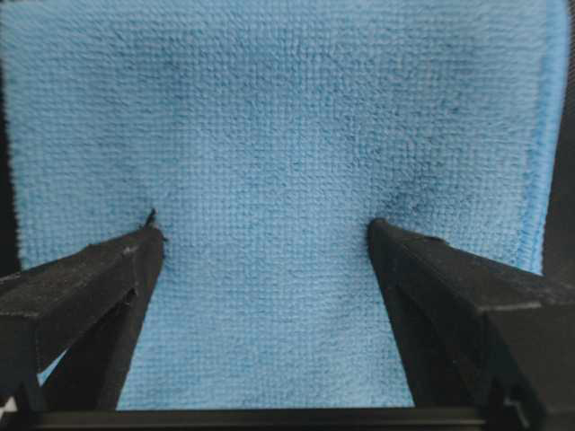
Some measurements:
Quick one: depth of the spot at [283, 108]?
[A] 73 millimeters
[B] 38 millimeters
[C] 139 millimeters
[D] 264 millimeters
[C] 139 millimeters

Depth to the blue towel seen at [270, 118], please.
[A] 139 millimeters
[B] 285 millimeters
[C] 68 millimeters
[A] 139 millimeters

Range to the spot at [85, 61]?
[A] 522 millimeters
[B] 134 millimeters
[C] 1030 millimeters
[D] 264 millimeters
[B] 134 millimeters

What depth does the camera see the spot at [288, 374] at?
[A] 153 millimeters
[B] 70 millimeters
[A] 153 millimeters

